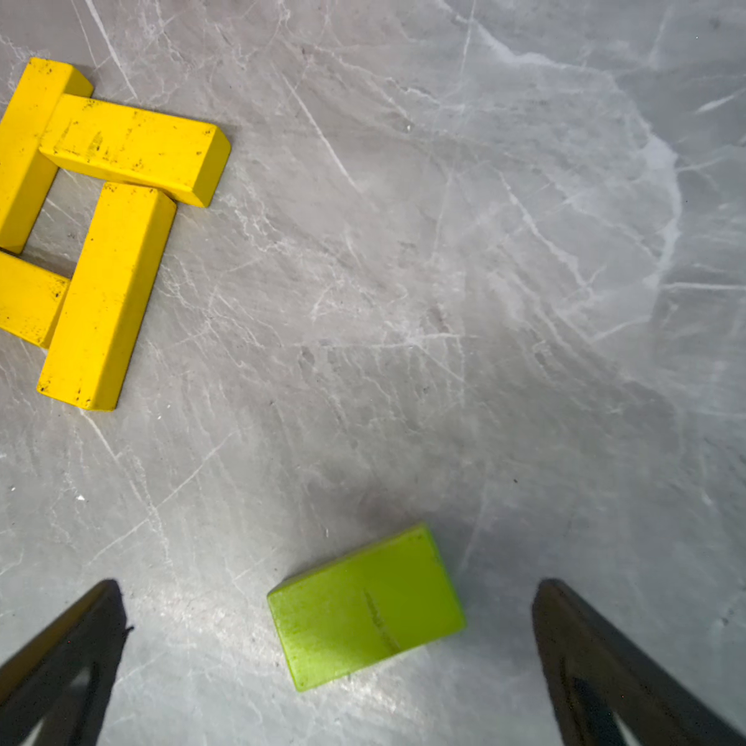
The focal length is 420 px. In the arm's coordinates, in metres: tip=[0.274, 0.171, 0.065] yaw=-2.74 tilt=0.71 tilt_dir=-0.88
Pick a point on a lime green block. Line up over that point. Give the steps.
Lime green block: at (371, 604)
Going straight down, the gripper lands at: (361, 562)
Offset right in the image ≈ 0.003 m
Offset up in the image ≈ -0.012 m
Image right, in the arm's axes = (cos(yaw), sin(yaw)) = (cos(-2.74), sin(-2.74)) = (-0.920, -0.391)
Image up, in the arm's axes = (-sin(yaw), cos(yaw)) = (0.391, -0.920)
Move = offset right × image right + offset up × image up = 0.003 × (-0.920, -0.391) + (-0.012) × (0.391, -0.920) = (-0.007, 0.010) m
Goal = tip + move = (0.274, 0.171) + (-0.007, 0.010) = (0.267, 0.181) m
Length of the move = √((-0.007)² + 0.010²) = 0.012 m
Lined up before moving (within 0.02 m)? 0.012 < 0.02, so yes
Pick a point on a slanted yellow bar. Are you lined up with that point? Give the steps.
Slanted yellow bar: at (102, 312)
Going straight down, the gripper lands at: (361, 562)
Offset right in the image ≈ -0.108 m
Offset up in the image ≈ 0.085 m
Image right, in the arm's axes = (cos(yaw), sin(yaw)) = (cos(-2.74), sin(-2.74)) = (-0.920, -0.391)
Image up, in the arm's axes = (-sin(yaw), cos(yaw)) = (0.391, -0.920)
Move = offset right × image right + offset up × image up = -0.108 × (-0.920, -0.391) + 0.085 × (0.391, -0.920) = (0.133, -0.036) m
Goal = tip + move = (0.274, 0.171) + (0.133, -0.036) = (0.407, 0.135) m
Length of the move = √(0.133² + (-0.036)²) = 0.138 m
Lined up (within 0.02 m)? 0.138 ≥ 0.02, so no
